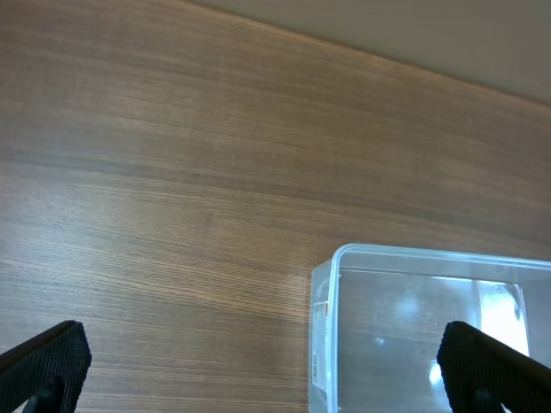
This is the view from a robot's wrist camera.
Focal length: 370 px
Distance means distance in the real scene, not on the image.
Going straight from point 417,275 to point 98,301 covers 36.7 centimeters.
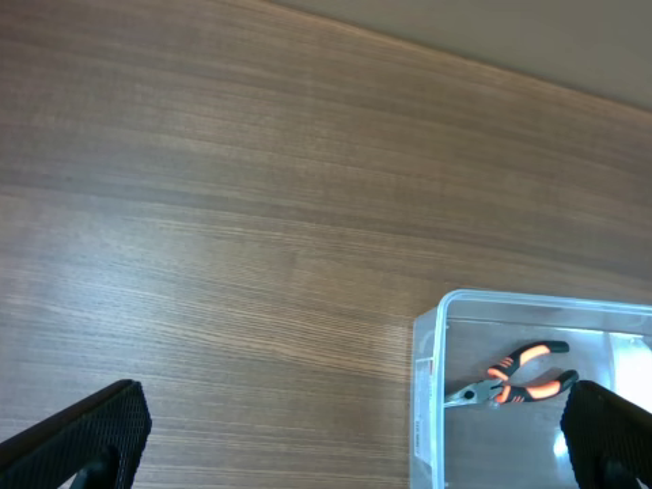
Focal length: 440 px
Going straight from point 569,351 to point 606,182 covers 21.0 centimeters.
